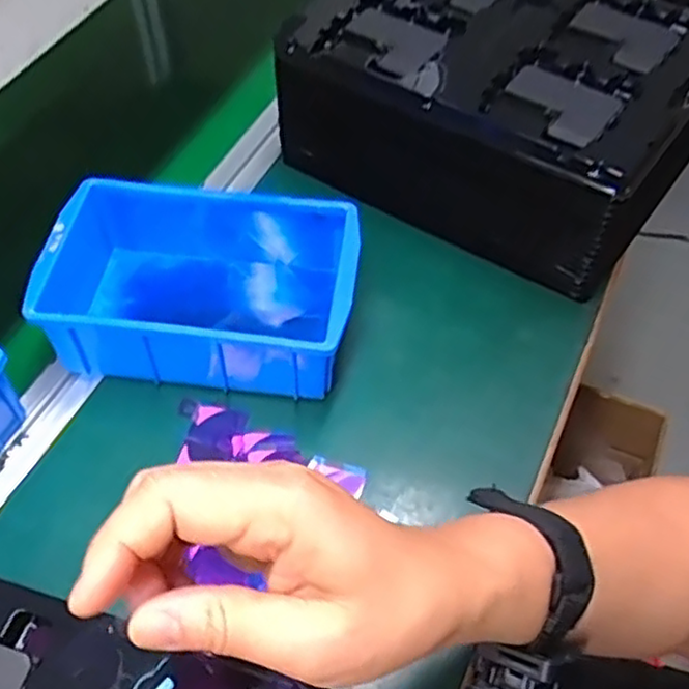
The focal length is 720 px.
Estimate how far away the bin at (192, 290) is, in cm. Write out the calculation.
Endpoints: (31, 271), (353, 305)
Actual size ≈ 22.8 cm
Size in pixels = sqrt((353 - 31)^2 + (305 - 271)^2) = 324 px
Depth = focal length * actual size / size in pixels = 720 * 22.8 / 324 = 50.7 cm
